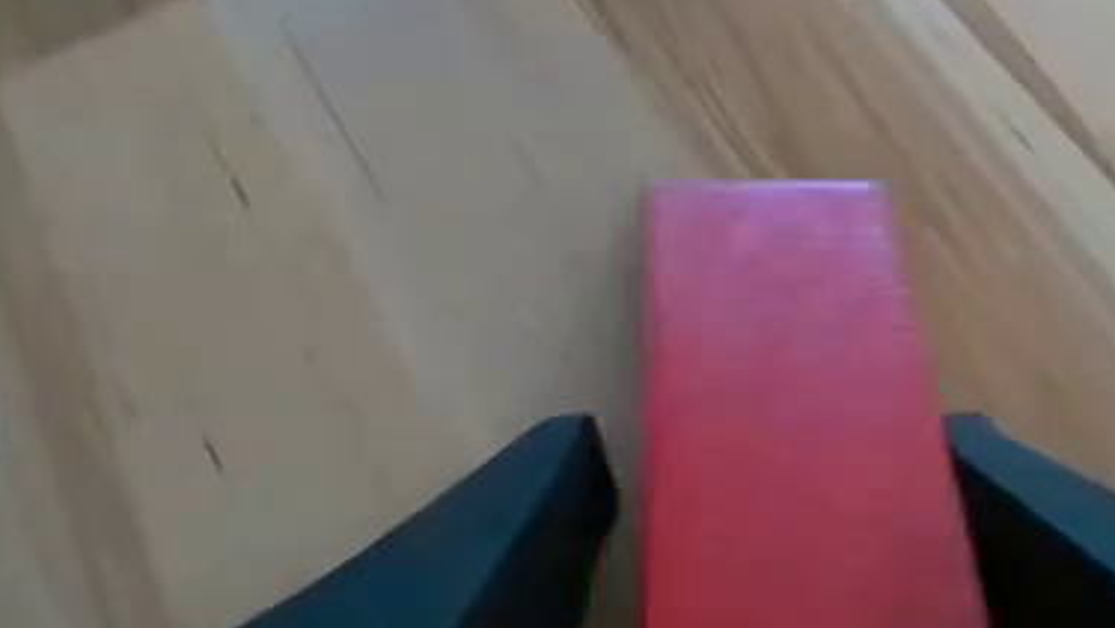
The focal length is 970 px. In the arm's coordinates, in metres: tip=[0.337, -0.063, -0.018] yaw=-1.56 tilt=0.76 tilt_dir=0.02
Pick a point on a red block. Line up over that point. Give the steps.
Red block: pixel (798, 436)
Going straight down, the gripper lands at: (766, 452)
Error right in the picture ~ 0.001 m
Error up in the picture ~ -0.005 m
Picture right, in the arm's axes = (cos(yaw), sin(yaw)) = (cos(-1.56), sin(-1.56)) = (0.011, -1.000)
Picture up, in the arm's axes = (-sin(yaw), cos(yaw)) = (1.000, 0.011)
Move = error right * picture right + error up * picture up = 0.001 * (0.011, -1.000) + (-0.005) * (1.000, 0.011) = (-0.005, -0.001) m
New position = tip + move = (0.337, -0.063) + (-0.005, -0.001) = (0.332, -0.064) m
Length of the move = sqrt((-0.005)**2 + (-0.001)**2) = 0.005 m
Lined up before the move (within 0.02 m)? 0.005 < 0.02, so yes
